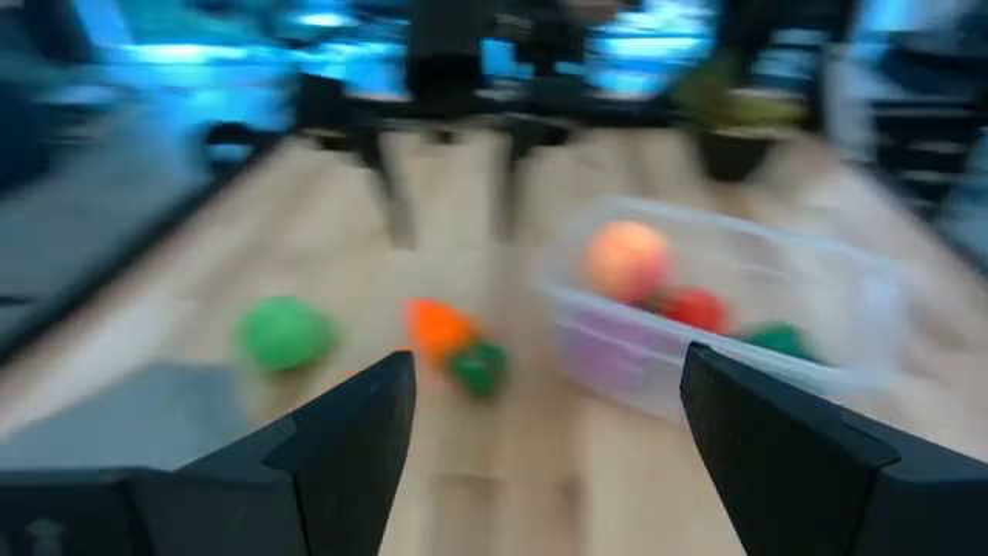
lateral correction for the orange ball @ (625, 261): Right
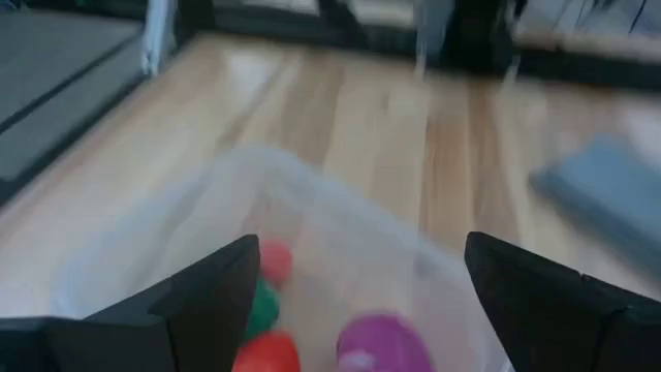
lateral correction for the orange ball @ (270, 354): Left
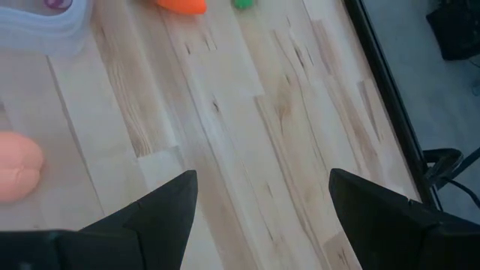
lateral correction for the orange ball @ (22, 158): Left
